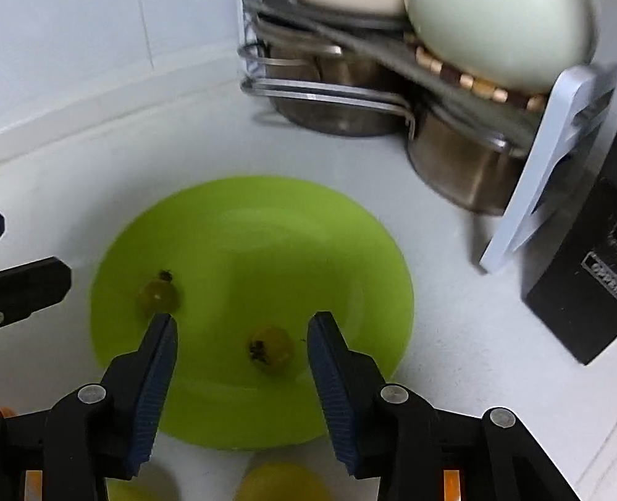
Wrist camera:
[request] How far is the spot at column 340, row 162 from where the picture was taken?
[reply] 372 mm or so.
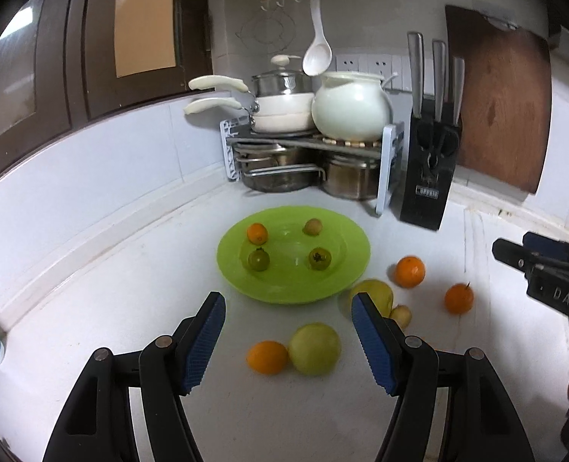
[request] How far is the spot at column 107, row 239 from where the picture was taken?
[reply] 381 mm or so.
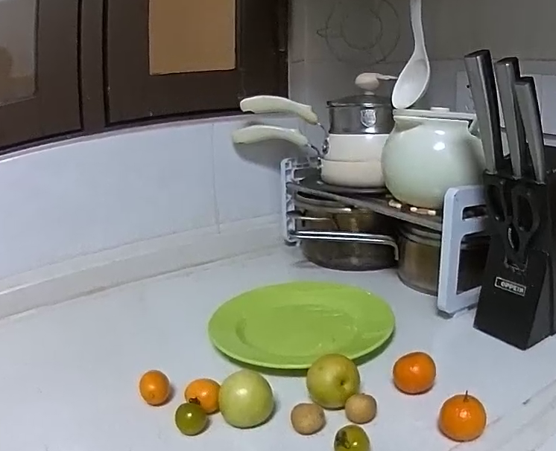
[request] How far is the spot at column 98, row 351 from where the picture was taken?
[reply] 533 mm or so.
